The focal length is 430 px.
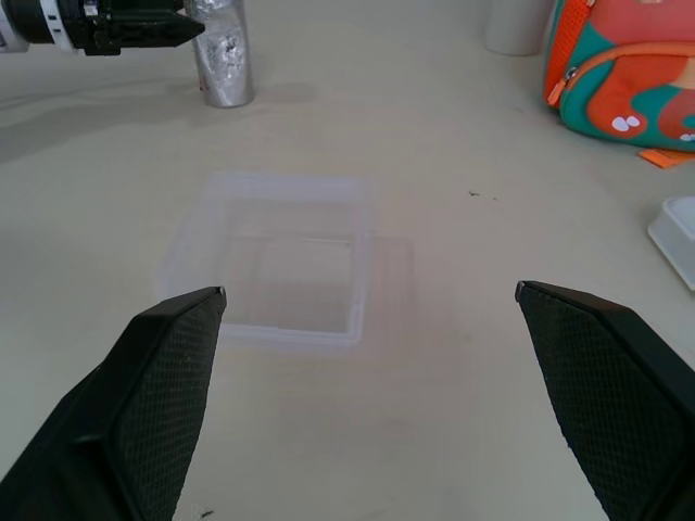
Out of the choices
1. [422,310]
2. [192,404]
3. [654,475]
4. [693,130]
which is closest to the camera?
[654,475]

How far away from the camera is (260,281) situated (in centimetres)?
26.1

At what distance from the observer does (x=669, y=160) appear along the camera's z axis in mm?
369

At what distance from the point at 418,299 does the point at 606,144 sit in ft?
0.890

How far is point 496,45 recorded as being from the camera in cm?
53.7

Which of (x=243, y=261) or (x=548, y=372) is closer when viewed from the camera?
(x=548, y=372)

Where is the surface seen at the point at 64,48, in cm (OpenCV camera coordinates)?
(-22.0, -16.7, 34.1)

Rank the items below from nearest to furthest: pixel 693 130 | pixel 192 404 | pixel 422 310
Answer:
pixel 192 404 → pixel 422 310 → pixel 693 130

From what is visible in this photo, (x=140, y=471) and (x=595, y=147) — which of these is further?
(x=595, y=147)

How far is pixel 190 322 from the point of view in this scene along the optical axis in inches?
3.21

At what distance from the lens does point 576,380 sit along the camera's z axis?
79mm

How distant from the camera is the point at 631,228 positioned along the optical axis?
1.000ft

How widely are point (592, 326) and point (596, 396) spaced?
0.48 inches

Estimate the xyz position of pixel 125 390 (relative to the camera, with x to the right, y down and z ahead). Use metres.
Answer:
(-0.031, 0.019, 0.061)

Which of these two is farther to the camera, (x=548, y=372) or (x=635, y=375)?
(x=548, y=372)

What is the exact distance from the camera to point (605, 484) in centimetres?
7.1

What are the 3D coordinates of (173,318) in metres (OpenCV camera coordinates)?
(-0.029, 0.011, 0.075)

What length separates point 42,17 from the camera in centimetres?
32.4

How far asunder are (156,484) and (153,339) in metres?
0.022

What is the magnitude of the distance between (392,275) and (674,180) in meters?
0.269

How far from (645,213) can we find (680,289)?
3.07 inches

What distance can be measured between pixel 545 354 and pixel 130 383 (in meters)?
0.080

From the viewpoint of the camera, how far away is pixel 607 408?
7.0 cm
